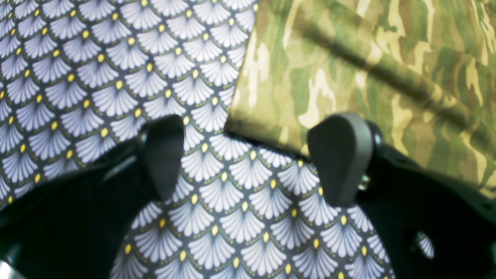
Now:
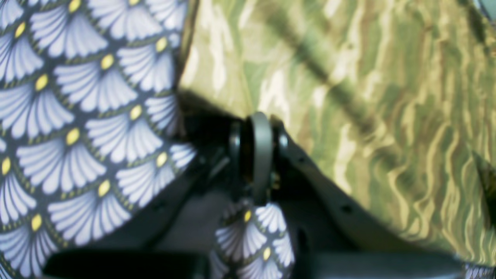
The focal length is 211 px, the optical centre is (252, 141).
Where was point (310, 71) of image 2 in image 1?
[347, 62]
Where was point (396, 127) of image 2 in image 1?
[461, 89]
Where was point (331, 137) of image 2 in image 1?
[380, 110]
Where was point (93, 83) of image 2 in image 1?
[204, 107]
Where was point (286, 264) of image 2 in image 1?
[357, 220]
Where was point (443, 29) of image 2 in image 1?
out of view
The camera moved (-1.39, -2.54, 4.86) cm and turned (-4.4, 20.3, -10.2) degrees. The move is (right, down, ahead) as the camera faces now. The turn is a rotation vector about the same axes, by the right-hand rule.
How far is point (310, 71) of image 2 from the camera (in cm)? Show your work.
In image 1: (347, 62)
Lens distortion: small
Corrected for the turn = (347, 62) rotated by (4.4, -20.3, 10.2) degrees = (281, 62)
Shift in x = 281 − 310 = -29 px
Pixels from centre = 281 − 252 = 29 px
Depth = (focal length × move right − pixels from centre × move ahead) ÷ shift = (211 × (-1.39) − 29 × 4.86) ÷ (-29) = (-293.29 − 140.94) ÷ (-29) = -434.23 ÷ (-29) = 15.0 cm
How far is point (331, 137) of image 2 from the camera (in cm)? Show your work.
In image 1: (380, 110)
Lens distortion: small
Corrected for the turn = (380, 110) rotated by (4.4, -20.3, 10.2) degrees = (298, 113)
Shift in x = 298 − 331 = -33 px
Pixels from centre = 298 − 252 = 46 px
Depth = (focal length × move right − pixels from centre × move ahead) ÷ shift = (211 × (-1.39) − 46 × 4.86) ÷ (-33) = (-293.29 − 223.56) ÷ (-33) = -516.85 ÷ (-33) = 15.7 cm
